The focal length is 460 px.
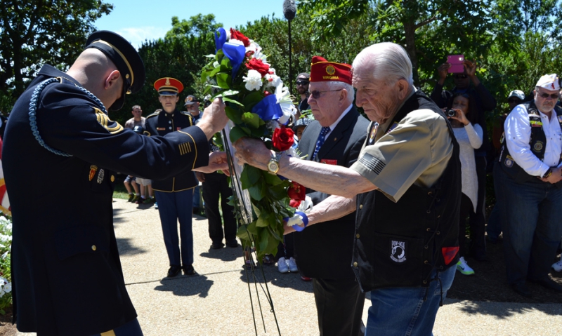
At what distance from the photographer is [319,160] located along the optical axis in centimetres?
332

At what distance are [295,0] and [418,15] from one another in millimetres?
2857

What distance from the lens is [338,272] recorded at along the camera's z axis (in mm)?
3025

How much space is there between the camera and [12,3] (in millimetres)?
18141

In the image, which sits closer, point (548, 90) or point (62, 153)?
point (62, 153)

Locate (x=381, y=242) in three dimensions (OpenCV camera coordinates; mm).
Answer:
(488, 363, 2258)

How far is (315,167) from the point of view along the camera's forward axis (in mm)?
2244

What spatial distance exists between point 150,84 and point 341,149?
1665cm

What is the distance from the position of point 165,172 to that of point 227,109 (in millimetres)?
457

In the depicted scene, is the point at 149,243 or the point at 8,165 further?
the point at 149,243

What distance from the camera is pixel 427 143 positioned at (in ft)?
6.90

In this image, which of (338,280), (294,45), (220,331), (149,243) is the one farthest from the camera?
(294,45)

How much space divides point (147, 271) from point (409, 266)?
15.7 feet

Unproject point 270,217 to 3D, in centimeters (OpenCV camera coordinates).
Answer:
(-6, 27, 254)

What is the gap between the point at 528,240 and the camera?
523cm

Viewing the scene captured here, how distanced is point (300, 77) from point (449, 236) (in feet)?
18.3

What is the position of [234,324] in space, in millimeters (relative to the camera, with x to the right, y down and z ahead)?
(-453, 1541, 4559)

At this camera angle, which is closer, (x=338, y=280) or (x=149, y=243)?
(x=338, y=280)

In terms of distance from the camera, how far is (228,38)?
97.5 inches

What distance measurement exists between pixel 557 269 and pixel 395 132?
5125 millimetres

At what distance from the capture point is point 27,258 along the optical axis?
2.15 m

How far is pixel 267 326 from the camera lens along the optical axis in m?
4.54

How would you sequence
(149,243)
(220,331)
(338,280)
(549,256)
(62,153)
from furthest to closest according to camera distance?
1. (149,243)
2. (549,256)
3. (220,331)
4. (338,280)
5. (62,153)
